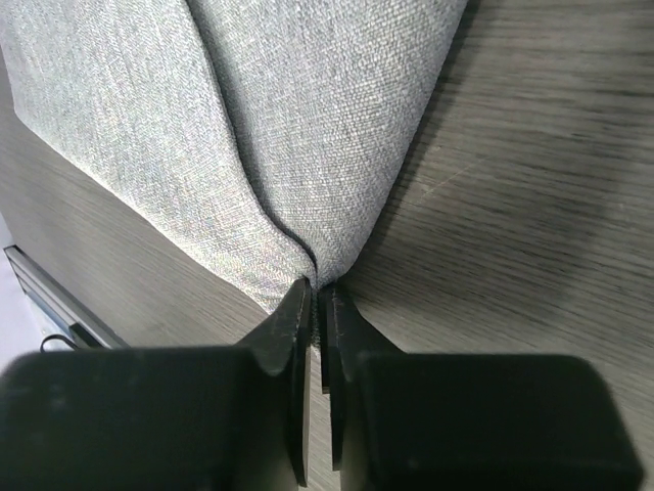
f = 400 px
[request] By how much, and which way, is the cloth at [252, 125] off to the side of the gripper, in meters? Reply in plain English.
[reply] To be in line with the cloth at [252, 125], the fingertips should slide 0.021 meters to the left.
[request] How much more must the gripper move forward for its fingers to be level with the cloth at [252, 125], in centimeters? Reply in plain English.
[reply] Moving straight along its axis, the tool tip reaches the level of the cloth at [252, 125] after 2.7 centimeters.
